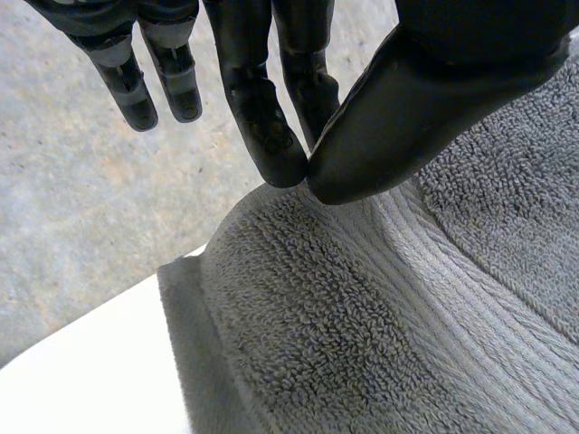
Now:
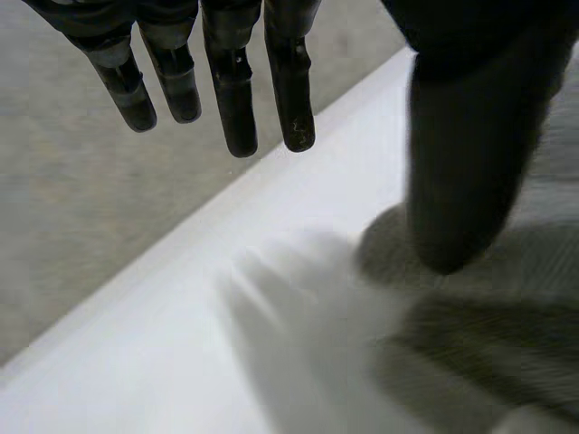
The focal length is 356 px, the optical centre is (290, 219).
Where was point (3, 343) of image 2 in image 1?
[34, 325]
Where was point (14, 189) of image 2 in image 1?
[83, 164]
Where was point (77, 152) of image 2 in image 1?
[150, 138]
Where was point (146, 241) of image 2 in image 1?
[197, 240]
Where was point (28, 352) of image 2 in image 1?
[64, 337]
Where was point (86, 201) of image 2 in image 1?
[148, 188]
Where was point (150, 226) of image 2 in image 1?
[205, 224]
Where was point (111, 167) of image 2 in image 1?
[180, 159]
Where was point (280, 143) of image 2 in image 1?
hidden
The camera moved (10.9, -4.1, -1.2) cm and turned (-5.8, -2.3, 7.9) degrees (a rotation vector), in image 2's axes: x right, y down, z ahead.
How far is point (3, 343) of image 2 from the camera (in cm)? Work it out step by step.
In image 1: (34, 325)
Lens distortion: small
Corrected for the turn = (34, 325) rotated by (5.8, 2.3, -7.9) degrees = (75, 316)
Shift in x = 75 - 3 = 72 px
Pixels from centre = 75 - 290 = -215 px
Depth = (focal length * move right - pixels from centre * move ahead) / shift = (356 * 10.9 - (-215) * (-1.2)) / 72 = (3880.4 - 258) / 72 = 3622.4 / 72 = 50.3 cm
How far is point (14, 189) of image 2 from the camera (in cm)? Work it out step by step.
In image 1: (83, 164)
Lens distortion: small
Corrected for the turn = (83, 164) rotated by (5.8, 2.3, -7.9) degrees = (90, 156)
Shift in x = 90 - 14 = 76 px
Pixels from centre = 90 - 290 = -200 px
Depth = (focal length * move right - pixels from centre * move ahead) / shift = (356 * 10.9 - (-200) * (-1.2)) / 76 = (3880.4 - 240) / 76 = 3640.4 / 76 = 47.9 cm
